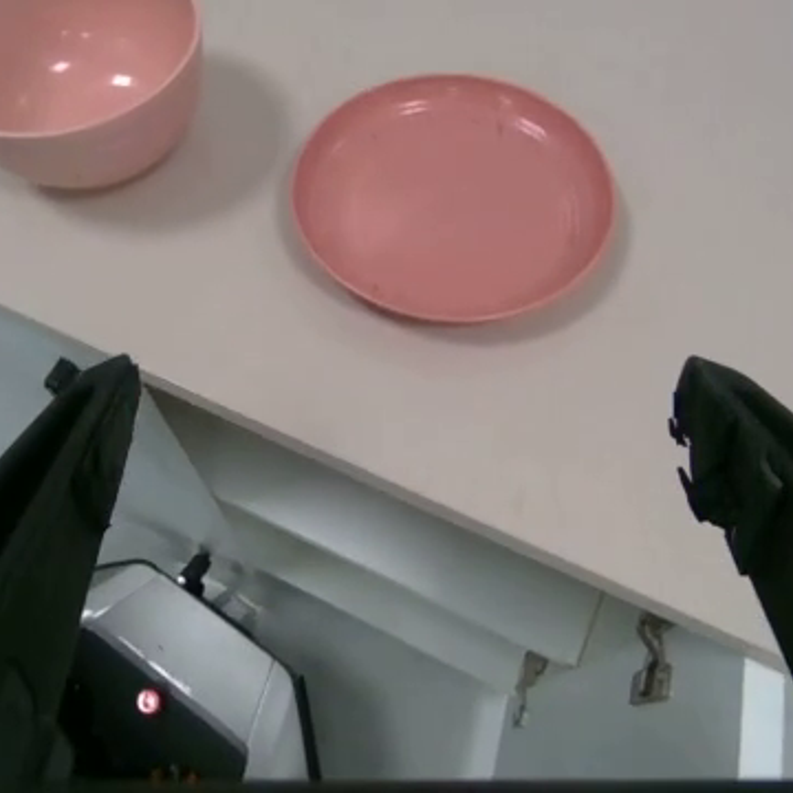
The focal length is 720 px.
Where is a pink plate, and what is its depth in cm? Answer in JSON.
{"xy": [454, 197], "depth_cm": 39.2}
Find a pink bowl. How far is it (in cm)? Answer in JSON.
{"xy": [60, 82], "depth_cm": 41.9}
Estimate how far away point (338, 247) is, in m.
0.376
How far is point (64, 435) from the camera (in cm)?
10.3
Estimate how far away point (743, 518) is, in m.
0.102
